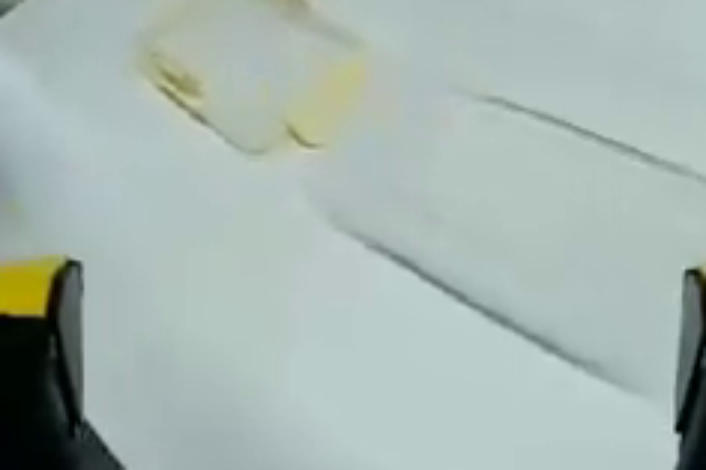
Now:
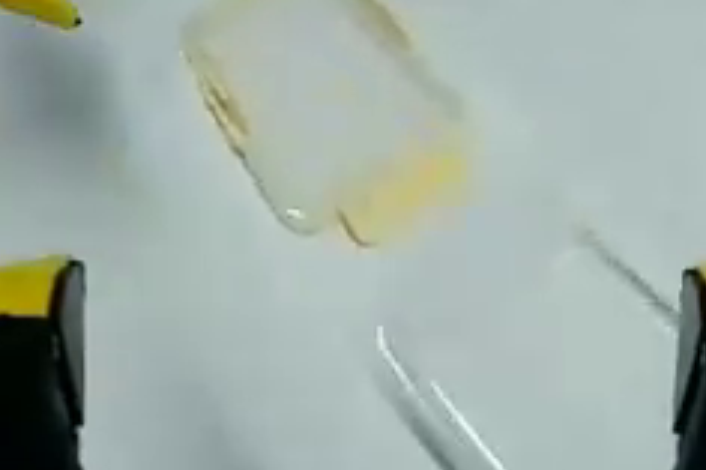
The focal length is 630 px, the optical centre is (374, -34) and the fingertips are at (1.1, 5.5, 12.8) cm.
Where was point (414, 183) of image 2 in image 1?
[339, 98]
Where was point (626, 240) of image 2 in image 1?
[525, 94]
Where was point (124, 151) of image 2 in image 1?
[105, 147]
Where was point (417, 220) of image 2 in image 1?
[348, 121]
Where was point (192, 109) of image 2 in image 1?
[153, 100]
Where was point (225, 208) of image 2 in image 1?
[194, 155]
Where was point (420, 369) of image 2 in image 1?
[374, 218]
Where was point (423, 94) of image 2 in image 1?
[329, 37]
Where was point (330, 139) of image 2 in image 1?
[268, 84]
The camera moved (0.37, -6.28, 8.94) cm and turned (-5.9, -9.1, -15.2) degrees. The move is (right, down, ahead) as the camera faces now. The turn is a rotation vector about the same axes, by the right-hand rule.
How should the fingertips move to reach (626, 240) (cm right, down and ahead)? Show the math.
In image 1: (525, 94)
Lens distortion: too large to triangulate
Estimated depth ~ 24.1 cm
Right of the camera ~ 11.0 cm
Down from the camera ~ 12.0 cm
From the fingertips = (right, down, depth) - fingertips = (11.0, 12.0, 24.1) - (1.1, 5.5, 12.8) = (9.9, 6.5, 11.3) cm
Between the fingers? no
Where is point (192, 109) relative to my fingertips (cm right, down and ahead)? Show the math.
In image 1: (153, 100)
Lens distortion: significant, but it mostly cancels in the depth
With the camera's turn undone = (153, 100) rotated by (5.9, 9.1, 15.2) degrees = (244, -16)
Shift in y = -16 - 109 = -125 px
Pixels from centre = -16 - (-34) = 18 px
Depth = (focal length * move down - pixels from centre * move ahead) / shift = (630 * (-6.28) - 18 * 8.94) / (-125) = (-3956.4 - 160.92) / (-125) = -4117.32 / (-125) = 32.9 cm
Right of the camera ~ -9.9 cm
Down from the camera ~ 7.9 cm
From the fingertips = (right, down, depth) - fingertips = (-9.9, 7.9, 32.9) - (1.1, 5.5, 12.8) = (-11.0, 2.4, 20.1) cm
Between the fingers? no
